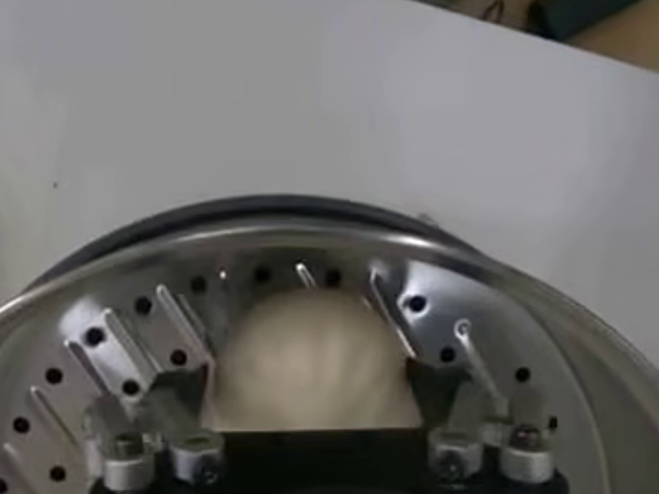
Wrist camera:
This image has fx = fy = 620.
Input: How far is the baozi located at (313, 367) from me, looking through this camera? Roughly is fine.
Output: 0.23 meters.
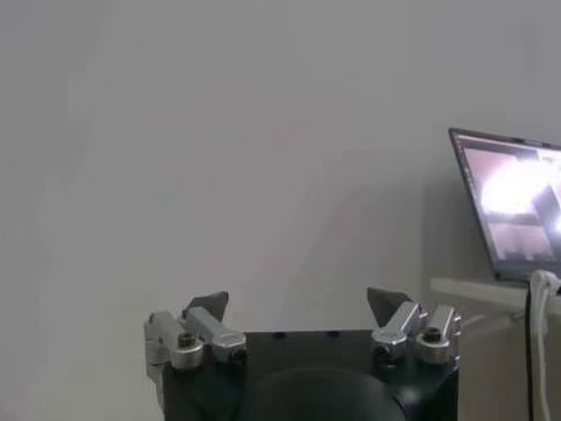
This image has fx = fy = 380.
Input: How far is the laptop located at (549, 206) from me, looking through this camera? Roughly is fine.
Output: 0.58 meters.
